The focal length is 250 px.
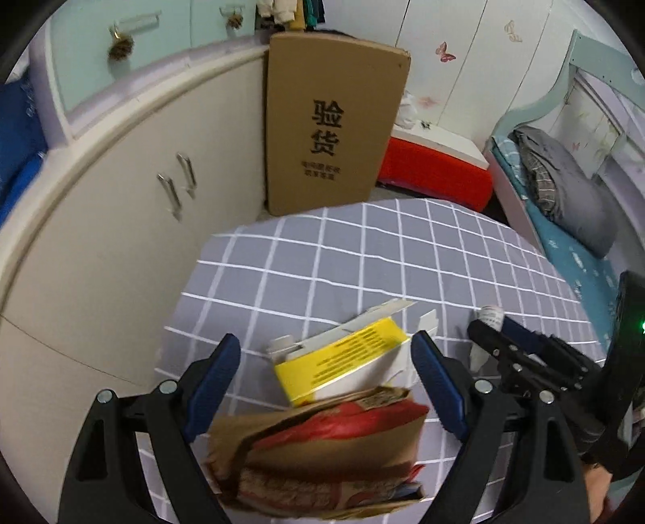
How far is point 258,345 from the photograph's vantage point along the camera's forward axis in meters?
0.16

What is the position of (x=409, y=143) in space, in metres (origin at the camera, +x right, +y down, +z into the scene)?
(0.434, -0.645, 1.103)

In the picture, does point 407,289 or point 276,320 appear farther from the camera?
point 407,289

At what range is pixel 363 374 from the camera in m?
0.11

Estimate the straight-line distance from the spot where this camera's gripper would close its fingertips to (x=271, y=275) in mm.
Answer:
82

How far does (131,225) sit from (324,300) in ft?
1.19

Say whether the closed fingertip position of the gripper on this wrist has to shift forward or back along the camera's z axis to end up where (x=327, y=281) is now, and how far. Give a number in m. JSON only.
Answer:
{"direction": "forward", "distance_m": 0.068}

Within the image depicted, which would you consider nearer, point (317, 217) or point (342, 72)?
point (317, 217)

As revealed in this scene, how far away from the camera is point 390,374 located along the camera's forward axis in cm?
12.5

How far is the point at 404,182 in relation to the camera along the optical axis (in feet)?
4.22

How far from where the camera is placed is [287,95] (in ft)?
2.20

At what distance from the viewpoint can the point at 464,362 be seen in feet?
0.57

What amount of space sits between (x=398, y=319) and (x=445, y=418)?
12.1cm

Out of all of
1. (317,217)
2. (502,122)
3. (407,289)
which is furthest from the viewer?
(502,122)

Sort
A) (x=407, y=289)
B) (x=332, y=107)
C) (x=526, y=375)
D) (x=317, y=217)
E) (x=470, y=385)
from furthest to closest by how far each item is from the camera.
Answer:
(x=332, y=107), (x=317, y=217), (x=407, y=289), (x=526, y=375), (x=470, y=385)

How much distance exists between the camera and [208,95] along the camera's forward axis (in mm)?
408

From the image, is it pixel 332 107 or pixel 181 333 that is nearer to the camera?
pixel 181 333

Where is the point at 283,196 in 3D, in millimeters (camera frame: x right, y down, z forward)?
(-185, -326, 1064)

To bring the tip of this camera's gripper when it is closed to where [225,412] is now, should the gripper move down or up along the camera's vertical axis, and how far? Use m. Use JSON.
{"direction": "down", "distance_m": 0.060}

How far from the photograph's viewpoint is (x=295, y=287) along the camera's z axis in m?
0.19

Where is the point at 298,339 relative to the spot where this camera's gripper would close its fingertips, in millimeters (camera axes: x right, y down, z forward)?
(-18, 15, 39)

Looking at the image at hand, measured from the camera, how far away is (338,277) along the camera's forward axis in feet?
0.66

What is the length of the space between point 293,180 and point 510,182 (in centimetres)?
116.8

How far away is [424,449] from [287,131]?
0.94 m

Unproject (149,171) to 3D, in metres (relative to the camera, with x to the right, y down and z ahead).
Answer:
(-0.304, -0.171, 0.327)

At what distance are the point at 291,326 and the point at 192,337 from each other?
7.5 centimetres

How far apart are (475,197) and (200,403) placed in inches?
62.75
